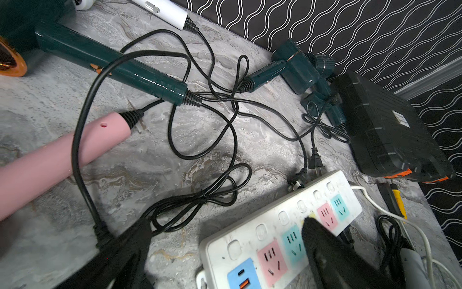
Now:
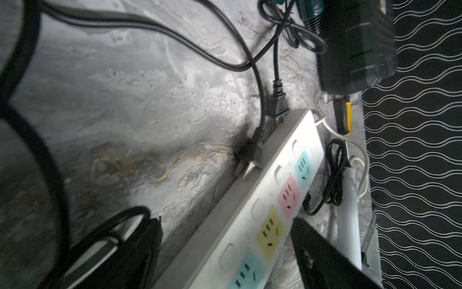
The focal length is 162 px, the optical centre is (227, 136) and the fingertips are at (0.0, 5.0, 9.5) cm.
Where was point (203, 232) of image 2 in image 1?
[266, 206]
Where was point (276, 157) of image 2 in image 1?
[314, 185]
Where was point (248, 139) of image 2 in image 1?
[296, 173]
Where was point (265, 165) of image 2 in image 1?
[306, 186]
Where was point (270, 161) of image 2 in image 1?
[309, 185]
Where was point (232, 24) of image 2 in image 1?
[288, 121]
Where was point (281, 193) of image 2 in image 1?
[320, 209]
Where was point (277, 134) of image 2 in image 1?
[316, 179]
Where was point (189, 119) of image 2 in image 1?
[266, 153]
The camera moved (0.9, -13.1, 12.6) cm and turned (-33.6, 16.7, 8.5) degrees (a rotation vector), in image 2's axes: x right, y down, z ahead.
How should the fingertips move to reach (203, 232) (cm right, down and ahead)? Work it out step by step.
Match in image 1: (266, 206)
Lens distortion: small
Without the rotation = (266, 206) rotated by (33.6, -16.7, -8.5) degrees = (218, 103)
Disparity in y = 103 - 232 = -129 px
Pixels from centre = 103 - 136 = -33 px
Depth = (focal length × move down - pixels from centre × move ahead) / disparity = (162 × (-13.1) - (-33) × 12.6) / (-129) = (-2122.2 - (-415.8)) / (-129) = -1706.4 / (-129) = 13.2 cm
Right of the camera ≈ -1.9 cm
Down from the camera ≈ 7.3 cm
Offset = (right, down, depth) - fingertips = (-1.9, 7.3, 13.2) - (0.0, 5.0, 9.5) = (-1.9, 2.3, 3.7) cm
Would the fingertips close on that exact spot? no
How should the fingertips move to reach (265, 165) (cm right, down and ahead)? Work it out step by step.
Match in image 1: (306, 186)
Lens distortion: small
Without the rotation = (306, 186) rotated by (33.6, -16.7, -8.5) degrees = (252, 80)
Disparity in y = 80 - 165 = -85 px
Pixels from centre = 80 - 136 = -56 px
Depth = (focal length × move down - pixels from centre × move ahead) / disparity = (162 × (-13.1) - (-56) × 12.6) / (-85) = (-2122.2 - (-705.6)) / (-85) = -1416.6 / (-85) = 16.7 cm
Right of the camera ≈ 3.9 cm
Down from the camera ≈ 2.8 cm
Offset = (right, down, depth) - fingertips = (3.9, 2.8, 16.7) - (0.0, 5.0, 9.5) = (3.9, -2.2, 7.2) cm
Would the fingertips close on that exact spot? no
